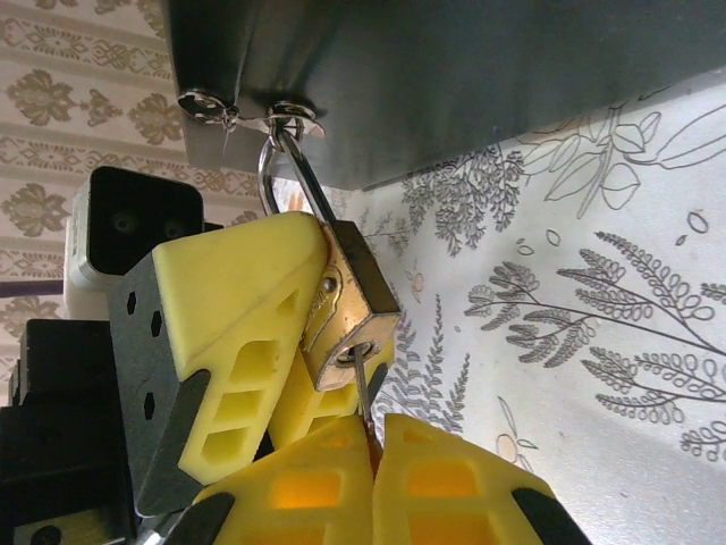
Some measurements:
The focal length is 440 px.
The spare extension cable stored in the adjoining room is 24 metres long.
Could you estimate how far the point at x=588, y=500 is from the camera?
9.4 cm

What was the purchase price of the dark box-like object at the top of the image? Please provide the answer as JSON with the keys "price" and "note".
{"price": null, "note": "The purchase price cannot be determined from the photo."}

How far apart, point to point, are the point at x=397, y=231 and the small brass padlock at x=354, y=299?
11.4 cm

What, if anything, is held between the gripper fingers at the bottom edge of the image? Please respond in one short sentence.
The gripper is holding a thin metal key.

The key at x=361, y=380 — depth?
10.1 cm

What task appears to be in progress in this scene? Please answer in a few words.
Operating a padlock with a key.

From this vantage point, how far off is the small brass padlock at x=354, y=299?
9.0 cm

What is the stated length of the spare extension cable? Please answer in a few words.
24 metres.

